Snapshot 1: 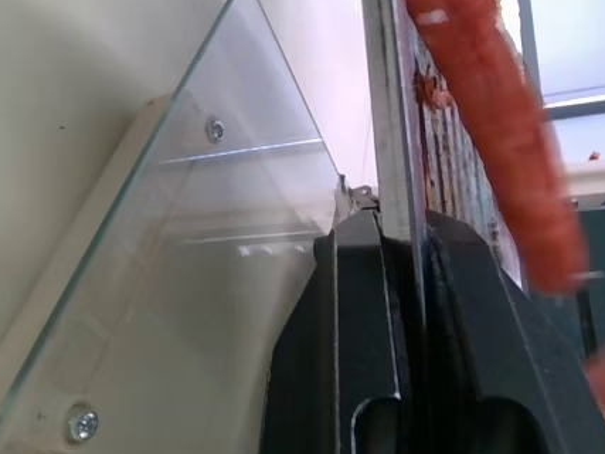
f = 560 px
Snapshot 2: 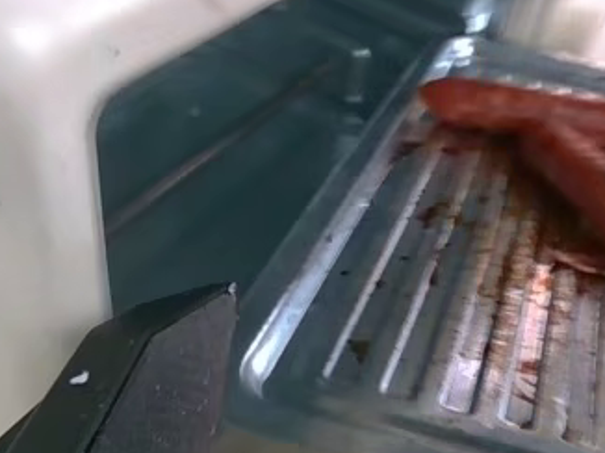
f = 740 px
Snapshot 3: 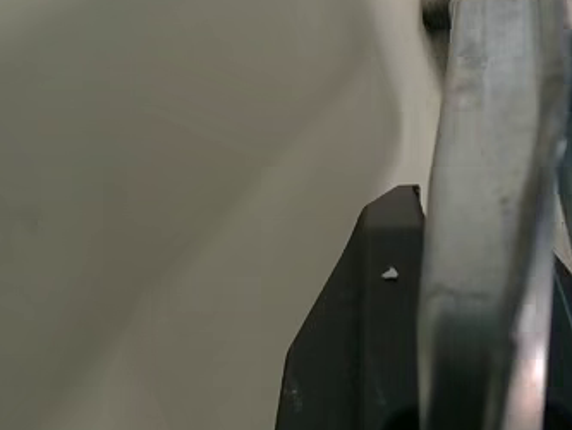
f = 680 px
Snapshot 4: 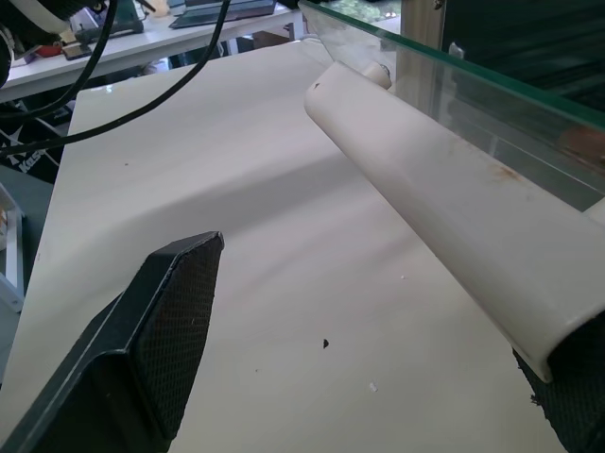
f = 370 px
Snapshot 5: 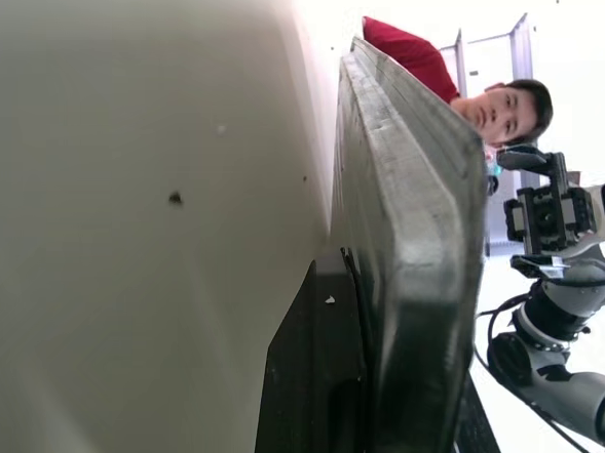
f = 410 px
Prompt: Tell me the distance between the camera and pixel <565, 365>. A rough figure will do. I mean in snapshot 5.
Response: Around 442 mm

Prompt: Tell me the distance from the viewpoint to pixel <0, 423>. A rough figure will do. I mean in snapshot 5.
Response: Around 63 mm

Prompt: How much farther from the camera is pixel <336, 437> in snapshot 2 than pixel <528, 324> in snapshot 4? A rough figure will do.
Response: 85 mm

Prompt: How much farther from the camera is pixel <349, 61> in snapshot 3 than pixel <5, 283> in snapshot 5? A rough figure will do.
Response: 192 mm

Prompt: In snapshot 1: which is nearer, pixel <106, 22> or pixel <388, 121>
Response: Pixel <388, 121>

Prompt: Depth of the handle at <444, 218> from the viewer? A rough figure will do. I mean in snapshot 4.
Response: Around 81 mm

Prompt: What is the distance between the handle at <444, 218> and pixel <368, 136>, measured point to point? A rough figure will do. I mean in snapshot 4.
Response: Around 38 mm

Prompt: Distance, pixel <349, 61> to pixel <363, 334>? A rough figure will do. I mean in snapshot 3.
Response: Around 201 mm

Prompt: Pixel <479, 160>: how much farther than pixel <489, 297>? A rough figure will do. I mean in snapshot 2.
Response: Around 46 mm

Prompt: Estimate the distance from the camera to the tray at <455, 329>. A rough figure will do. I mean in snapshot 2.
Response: Around 175 mm

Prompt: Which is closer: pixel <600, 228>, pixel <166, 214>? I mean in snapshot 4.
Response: Pixel <600, 228>

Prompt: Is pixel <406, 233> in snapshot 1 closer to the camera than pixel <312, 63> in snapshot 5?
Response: Yes

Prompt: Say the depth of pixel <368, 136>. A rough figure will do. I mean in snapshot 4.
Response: Around 108 mm

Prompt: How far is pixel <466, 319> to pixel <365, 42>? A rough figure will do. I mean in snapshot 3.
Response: Around 225 mm

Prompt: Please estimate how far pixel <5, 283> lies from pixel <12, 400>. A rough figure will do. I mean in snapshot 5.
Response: Around 19 mm

